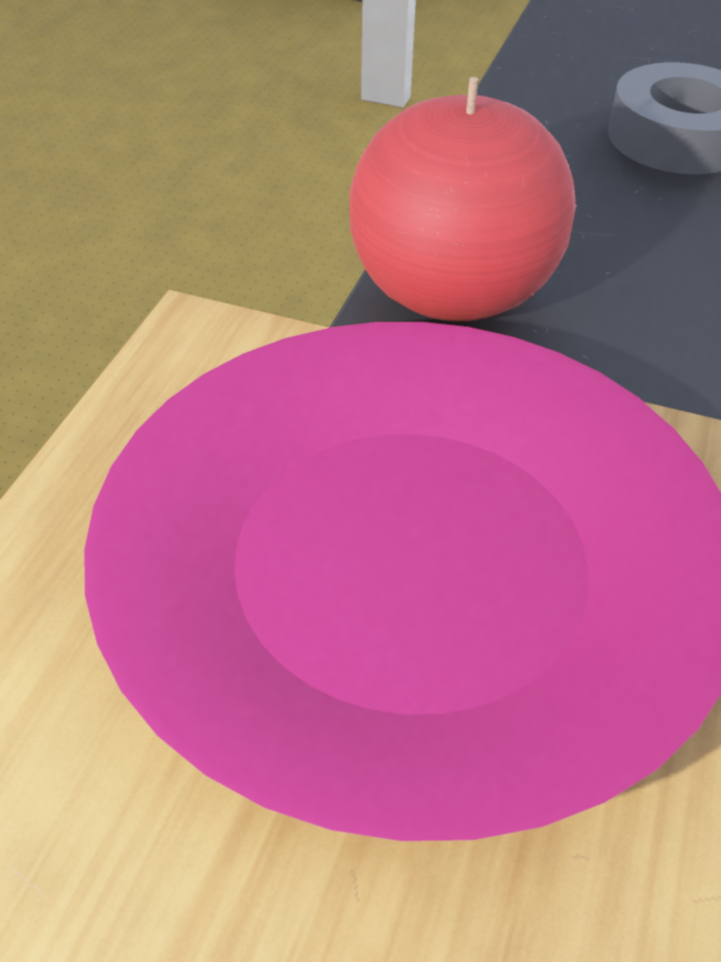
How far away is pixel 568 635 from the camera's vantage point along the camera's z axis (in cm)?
25.0

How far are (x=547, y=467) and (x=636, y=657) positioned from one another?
68 mm

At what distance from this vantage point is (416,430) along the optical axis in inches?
11.74

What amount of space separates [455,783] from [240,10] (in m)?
2.153

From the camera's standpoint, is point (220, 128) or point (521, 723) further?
point (220, 128)

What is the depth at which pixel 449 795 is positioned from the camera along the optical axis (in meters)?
0.210

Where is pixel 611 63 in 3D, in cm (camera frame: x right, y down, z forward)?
(11.9, -19.7, 47.7)

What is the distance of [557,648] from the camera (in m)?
0.248

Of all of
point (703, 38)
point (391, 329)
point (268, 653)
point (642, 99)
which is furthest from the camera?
point (703, 38)

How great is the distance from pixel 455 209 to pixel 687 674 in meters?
0.146

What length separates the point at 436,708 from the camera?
0.236 meters

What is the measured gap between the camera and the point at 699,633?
238mm

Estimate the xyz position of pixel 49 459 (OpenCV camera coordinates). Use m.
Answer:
(-0.091, -0.006, 0.294)

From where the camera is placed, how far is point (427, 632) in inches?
9.86

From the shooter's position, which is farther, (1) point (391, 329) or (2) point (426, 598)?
(1) point (391, 329)

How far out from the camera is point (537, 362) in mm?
302

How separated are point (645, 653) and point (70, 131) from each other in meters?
1.727

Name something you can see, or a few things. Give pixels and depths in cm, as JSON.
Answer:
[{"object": "plate", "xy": [411, 581], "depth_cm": 26.1}]
